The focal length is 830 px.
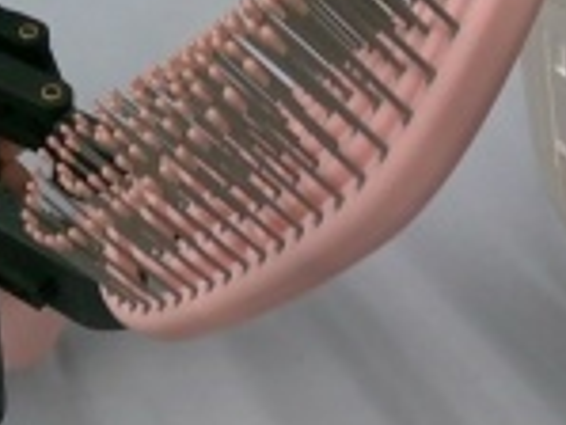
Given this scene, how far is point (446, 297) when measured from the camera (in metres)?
0.261

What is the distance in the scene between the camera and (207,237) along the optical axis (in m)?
0.134

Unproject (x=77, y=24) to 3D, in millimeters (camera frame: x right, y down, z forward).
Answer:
(-108, -99, 438)

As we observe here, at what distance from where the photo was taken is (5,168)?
22.1cm

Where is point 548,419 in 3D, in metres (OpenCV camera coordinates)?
(0.073, 0.057, 0.225)

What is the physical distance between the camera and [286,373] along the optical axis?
0.259 metres

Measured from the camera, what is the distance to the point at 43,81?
0.670 ft

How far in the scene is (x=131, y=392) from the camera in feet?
0.889

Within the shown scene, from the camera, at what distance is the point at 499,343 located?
24.6 cm

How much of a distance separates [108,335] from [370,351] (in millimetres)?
94

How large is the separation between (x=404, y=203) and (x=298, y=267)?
0.062 feet

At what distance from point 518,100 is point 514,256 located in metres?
0.076

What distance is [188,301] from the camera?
128 millimetres

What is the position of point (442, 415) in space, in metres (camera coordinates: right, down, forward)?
(0.046, 0.058, 0.235)

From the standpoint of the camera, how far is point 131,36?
1.376ft
